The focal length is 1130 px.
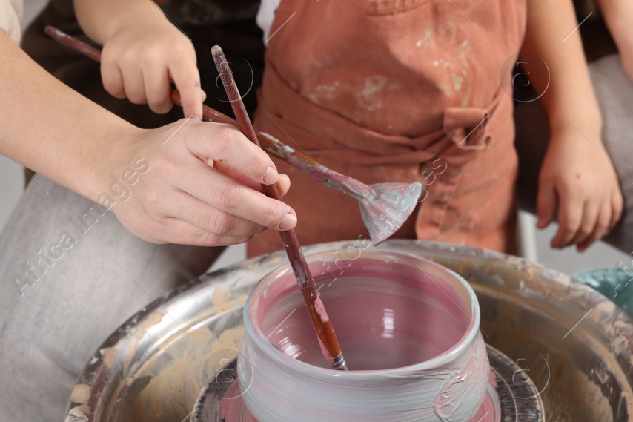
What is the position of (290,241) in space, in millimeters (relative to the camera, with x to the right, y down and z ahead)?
(-18, 22, 811)

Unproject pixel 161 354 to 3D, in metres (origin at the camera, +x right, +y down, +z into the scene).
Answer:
(-0.12, 0.12, 0.92)

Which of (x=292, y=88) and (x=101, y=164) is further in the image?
(x=292, y=88)

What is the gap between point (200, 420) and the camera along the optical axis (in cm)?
84

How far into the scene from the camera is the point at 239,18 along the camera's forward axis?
47.7 inches

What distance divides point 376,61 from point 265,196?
0.90ft

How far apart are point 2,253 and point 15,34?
221 mm

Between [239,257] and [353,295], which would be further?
[239,257]

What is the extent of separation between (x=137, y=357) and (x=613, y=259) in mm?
1273

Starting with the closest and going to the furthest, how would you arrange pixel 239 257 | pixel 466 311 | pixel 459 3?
pixel 466 311
pixel 459 3
pixel 239 257

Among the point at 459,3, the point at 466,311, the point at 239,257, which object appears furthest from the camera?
the point at 239,257

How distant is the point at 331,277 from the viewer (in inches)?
35.0

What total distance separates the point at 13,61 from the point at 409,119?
35cm

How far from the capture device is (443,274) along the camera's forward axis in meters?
0.86

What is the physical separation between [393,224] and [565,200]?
0.38 meters

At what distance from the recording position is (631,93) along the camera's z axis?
4.00 ft

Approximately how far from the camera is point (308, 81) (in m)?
1.06

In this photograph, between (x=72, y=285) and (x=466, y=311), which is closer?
(x=466, y=311)

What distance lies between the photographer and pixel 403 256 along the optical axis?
889mm

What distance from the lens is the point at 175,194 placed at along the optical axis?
83 centimetres

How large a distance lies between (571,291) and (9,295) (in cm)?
53

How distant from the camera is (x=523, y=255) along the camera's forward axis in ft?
4.28

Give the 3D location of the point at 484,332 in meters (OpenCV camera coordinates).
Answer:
(0.15, 0.11, 0.98)
